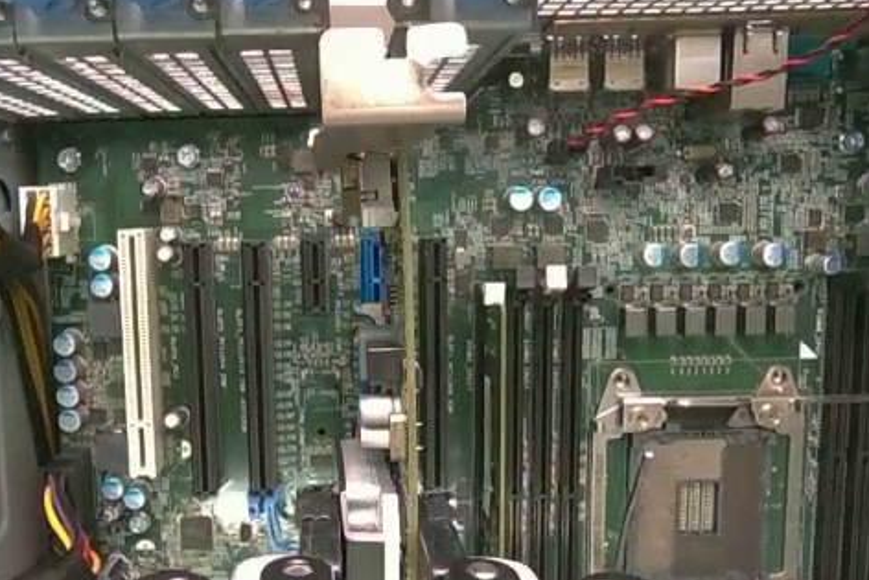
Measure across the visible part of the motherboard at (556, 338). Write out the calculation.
True size ≈ 27.0 cm
Opposite edges: (58, 335), (828, 340)
Size in the image = √((828 - 58)² + (340 - 335)²) = 770 px
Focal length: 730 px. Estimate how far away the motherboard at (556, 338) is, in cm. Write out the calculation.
Distance from the camera = focal length · true size / size in the image = 730 · 27.0 / 770 = 25.6 cm
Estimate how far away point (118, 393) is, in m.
0.259
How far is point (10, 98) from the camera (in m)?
0.205
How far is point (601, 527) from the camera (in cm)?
26.1
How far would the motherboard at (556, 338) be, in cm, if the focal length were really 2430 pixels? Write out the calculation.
Distance from the camera = focal length · true size / size in the image = 2430 · 27.0 / 770 = 85.2 cm
